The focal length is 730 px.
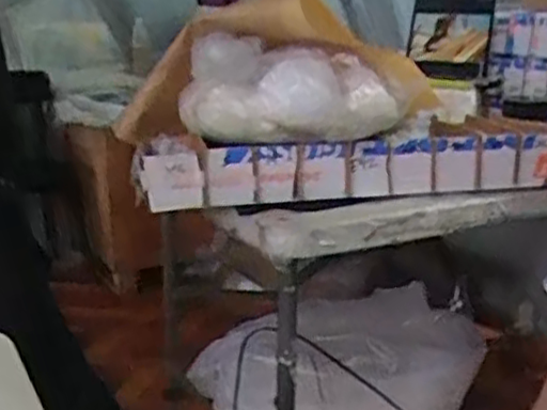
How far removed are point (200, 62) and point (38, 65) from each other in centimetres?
195.9

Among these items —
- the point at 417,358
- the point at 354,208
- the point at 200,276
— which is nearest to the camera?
the point at 354,208

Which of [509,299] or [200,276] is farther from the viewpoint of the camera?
[200,276]

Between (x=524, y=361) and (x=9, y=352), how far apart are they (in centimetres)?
169.3

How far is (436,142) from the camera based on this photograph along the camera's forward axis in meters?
1.001

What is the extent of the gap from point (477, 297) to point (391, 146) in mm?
1243

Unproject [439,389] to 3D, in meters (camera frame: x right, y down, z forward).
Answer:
(0.324, 0.359, 1.411)

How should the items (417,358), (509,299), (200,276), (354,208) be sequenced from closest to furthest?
(354,208)
(417,358)
(509,299)
(200,276)

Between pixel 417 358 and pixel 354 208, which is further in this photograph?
pixel 417 358

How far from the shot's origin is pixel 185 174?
37.19 inches

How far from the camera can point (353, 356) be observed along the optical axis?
4.555 feet

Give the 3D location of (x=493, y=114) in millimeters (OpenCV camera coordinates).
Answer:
(430, -177, 1414)

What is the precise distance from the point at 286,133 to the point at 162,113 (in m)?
0.350

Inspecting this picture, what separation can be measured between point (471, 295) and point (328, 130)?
1.319m

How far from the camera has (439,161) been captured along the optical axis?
3.285 feet

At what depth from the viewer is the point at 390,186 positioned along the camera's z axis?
99.2cm

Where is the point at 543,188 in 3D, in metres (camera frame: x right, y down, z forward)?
(0.390, -0.024, 1.040)

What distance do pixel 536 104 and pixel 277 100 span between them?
66.9 centimetres

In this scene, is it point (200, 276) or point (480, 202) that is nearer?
point (480, 202)

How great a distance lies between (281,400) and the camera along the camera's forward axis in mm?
987

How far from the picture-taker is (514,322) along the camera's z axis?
2136 millimetres

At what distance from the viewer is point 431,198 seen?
0.985 m

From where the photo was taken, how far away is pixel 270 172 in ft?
3.123
